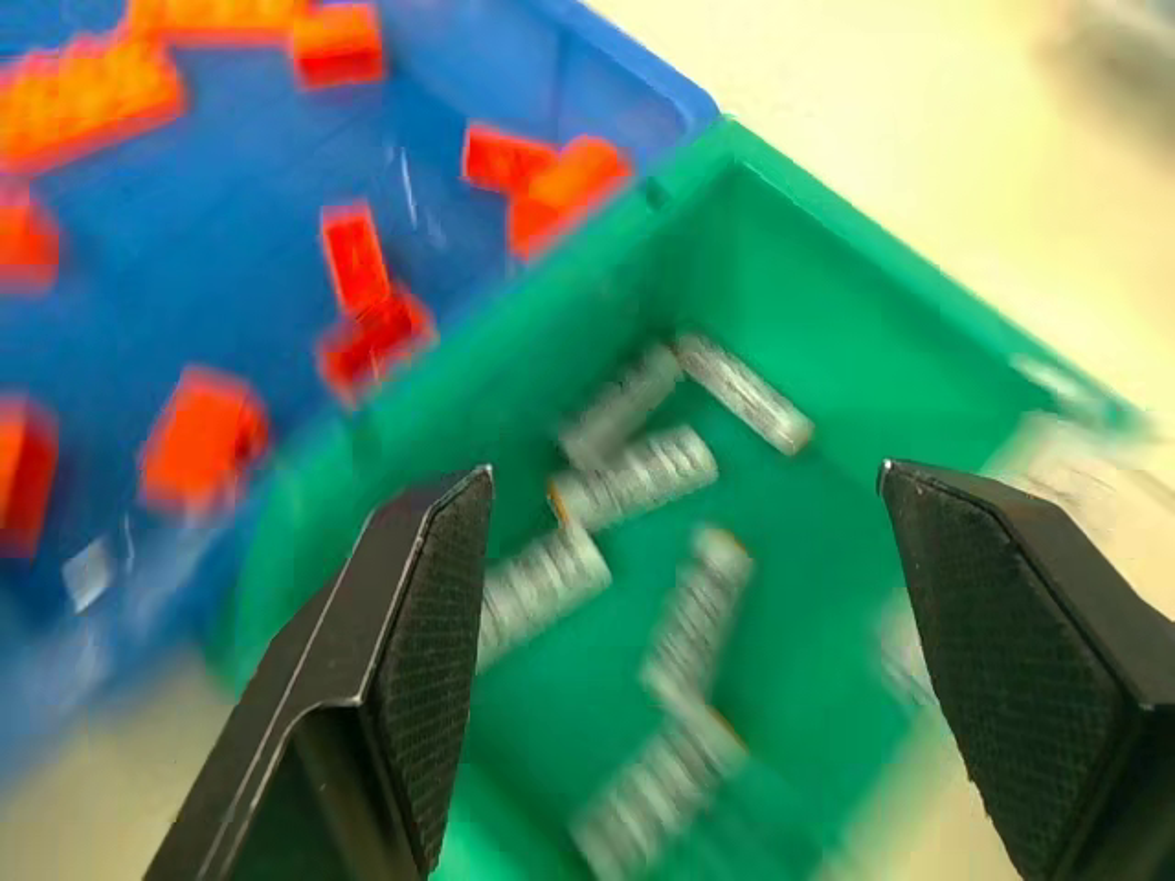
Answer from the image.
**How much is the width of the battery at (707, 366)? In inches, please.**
roughly 0.5 in

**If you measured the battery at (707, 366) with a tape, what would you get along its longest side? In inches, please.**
roughly 2.0 in

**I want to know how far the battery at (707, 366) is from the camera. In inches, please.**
roughly 9.0 in

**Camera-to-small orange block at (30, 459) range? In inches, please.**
roughly 7.5 in

